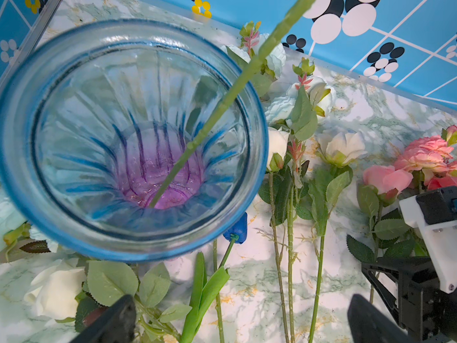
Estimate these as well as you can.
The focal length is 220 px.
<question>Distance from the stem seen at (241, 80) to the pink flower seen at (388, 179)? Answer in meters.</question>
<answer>0.338</answer>
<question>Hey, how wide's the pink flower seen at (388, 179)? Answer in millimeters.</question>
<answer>38</answer>
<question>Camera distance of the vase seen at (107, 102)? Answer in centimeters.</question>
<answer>10.9</answer>
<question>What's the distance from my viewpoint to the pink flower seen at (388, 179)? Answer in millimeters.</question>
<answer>341</answer>
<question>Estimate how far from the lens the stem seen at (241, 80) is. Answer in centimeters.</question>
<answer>10.0</answer>
